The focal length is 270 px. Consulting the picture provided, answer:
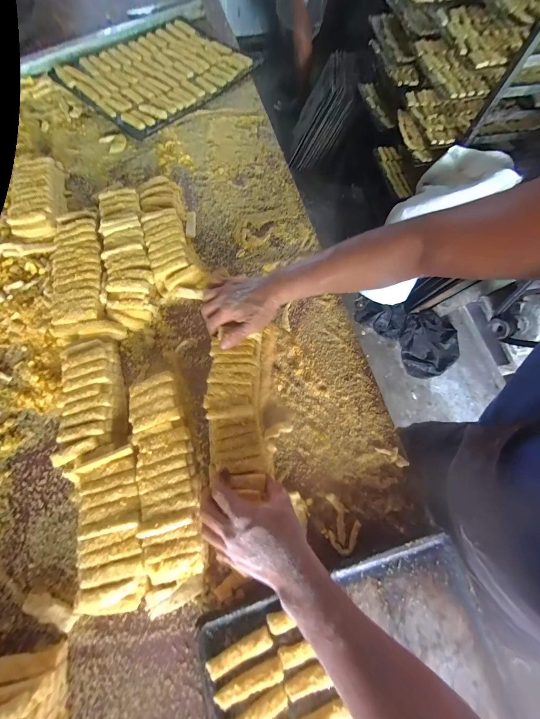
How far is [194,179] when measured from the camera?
0.609 metres

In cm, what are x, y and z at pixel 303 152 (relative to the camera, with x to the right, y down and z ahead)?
(22.0, -136.2, 175.9)

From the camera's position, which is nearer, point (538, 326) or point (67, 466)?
point (67, 466)

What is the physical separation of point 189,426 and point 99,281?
0.955ft

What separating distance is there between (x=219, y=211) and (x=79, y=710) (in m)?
0.784

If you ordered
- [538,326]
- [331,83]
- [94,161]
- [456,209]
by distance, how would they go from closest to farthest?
[456,209], [94,161], [538,326], [331,83]

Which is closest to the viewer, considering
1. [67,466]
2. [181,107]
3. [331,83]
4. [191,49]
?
[67,466]

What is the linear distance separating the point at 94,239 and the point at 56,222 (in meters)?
0.101

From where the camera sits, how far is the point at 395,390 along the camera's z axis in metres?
1.274

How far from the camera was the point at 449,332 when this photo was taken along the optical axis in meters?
1.369

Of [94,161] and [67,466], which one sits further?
[94,161]

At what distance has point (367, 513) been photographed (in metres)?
0.394

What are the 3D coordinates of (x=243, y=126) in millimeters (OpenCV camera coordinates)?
(-66, -581, 668)

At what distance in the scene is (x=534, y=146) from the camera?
38.76 inches

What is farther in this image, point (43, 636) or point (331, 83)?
point (331, 83)

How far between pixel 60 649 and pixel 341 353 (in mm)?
550

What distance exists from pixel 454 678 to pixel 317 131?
211.0cm

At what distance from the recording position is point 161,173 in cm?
61.0

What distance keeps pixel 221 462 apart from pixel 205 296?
26.2cm

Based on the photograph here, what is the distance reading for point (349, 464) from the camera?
1.359 ft

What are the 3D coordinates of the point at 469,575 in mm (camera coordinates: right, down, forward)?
(251, 273, 338)

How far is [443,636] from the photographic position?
0.322 m

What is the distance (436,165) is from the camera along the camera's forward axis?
101.6 cm
